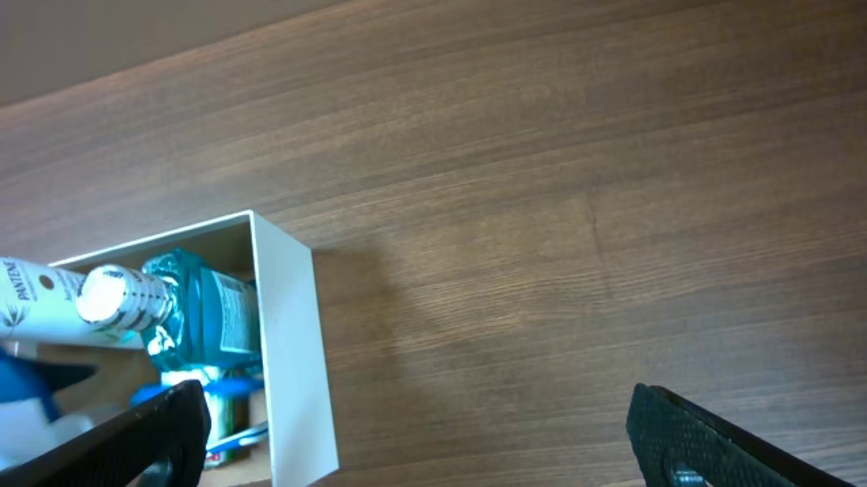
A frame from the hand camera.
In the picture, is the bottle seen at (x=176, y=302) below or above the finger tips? above
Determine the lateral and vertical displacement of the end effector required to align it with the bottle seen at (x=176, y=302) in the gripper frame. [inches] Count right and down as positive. -5.8, 2.6
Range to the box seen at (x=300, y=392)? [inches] 12.0
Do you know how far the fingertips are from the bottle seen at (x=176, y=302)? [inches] 8.6
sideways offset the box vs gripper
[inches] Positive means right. -3.6
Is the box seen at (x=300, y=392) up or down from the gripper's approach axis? down
